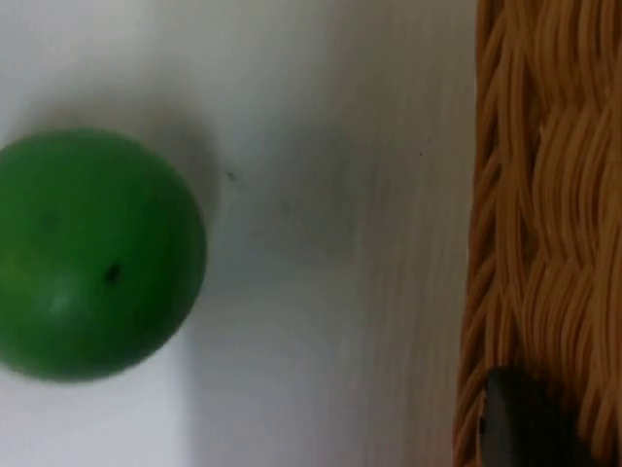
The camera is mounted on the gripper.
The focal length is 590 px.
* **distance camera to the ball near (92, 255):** 0.09 meters
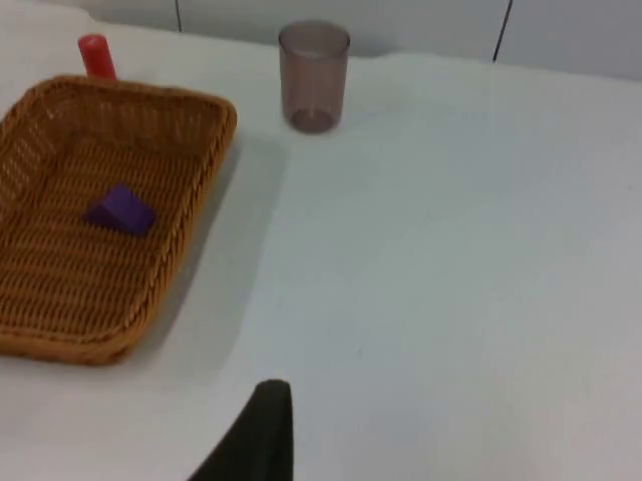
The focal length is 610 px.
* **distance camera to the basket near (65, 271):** 0.50 meters
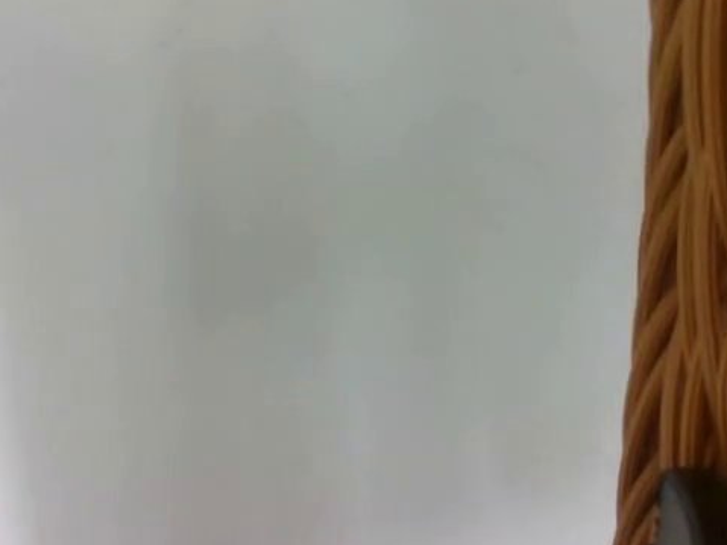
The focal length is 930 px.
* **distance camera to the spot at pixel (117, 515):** 0.22 meters
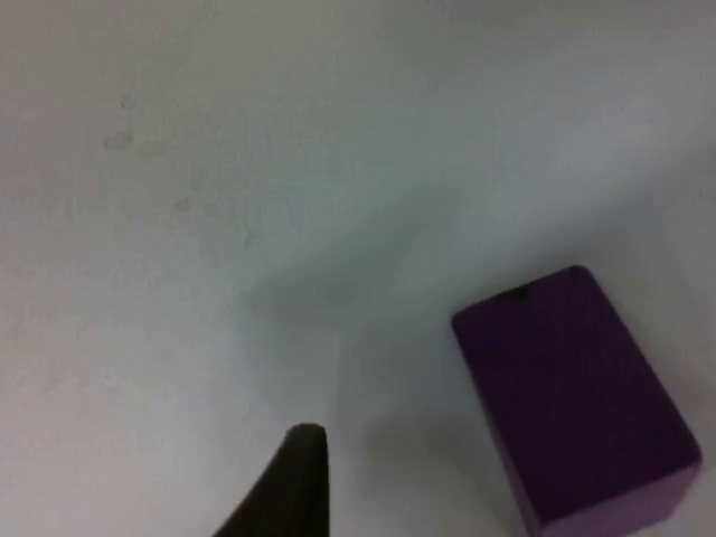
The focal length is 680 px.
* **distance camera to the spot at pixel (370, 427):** 0.14 meters
